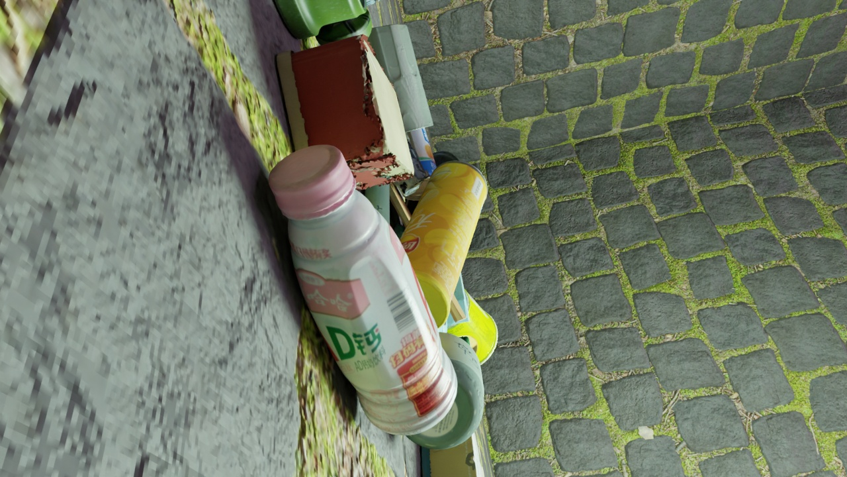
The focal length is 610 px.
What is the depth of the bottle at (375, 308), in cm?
36.1
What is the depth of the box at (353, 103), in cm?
46.1
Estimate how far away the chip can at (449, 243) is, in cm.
61.5
